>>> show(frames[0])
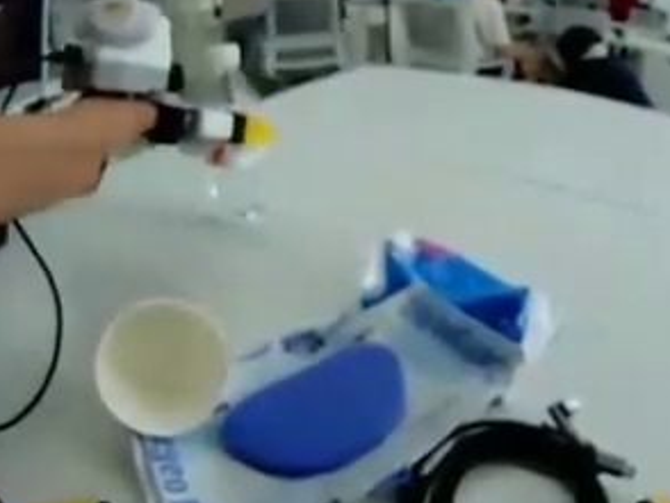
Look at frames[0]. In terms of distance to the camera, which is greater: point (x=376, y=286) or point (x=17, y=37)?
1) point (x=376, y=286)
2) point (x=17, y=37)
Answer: 2
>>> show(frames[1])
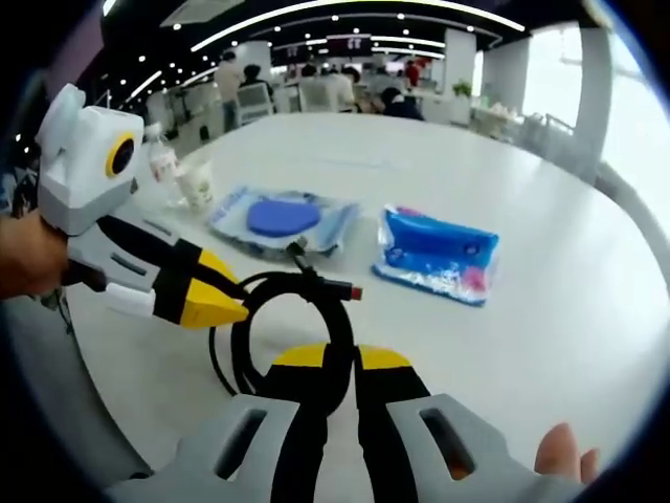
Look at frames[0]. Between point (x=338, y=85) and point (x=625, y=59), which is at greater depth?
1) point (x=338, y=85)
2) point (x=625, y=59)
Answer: 2
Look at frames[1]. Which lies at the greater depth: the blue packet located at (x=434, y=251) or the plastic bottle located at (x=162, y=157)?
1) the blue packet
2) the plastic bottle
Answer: 2
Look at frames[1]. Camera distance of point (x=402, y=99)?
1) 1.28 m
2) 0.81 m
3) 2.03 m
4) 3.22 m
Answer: 3
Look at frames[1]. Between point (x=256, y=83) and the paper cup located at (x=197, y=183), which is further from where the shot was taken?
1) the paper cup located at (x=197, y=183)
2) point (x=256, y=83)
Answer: 2
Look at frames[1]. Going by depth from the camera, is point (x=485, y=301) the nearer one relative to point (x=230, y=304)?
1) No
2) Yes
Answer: 1
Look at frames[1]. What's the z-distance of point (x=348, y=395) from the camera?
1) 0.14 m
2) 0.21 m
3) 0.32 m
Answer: 1
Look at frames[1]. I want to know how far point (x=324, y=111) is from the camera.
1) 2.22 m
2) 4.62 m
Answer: 1
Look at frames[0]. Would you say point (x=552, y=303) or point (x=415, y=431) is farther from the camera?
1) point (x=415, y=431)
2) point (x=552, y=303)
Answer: 2
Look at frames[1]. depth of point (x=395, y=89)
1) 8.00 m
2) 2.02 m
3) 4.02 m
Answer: 2
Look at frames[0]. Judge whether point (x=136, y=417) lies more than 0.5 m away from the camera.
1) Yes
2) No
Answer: 2
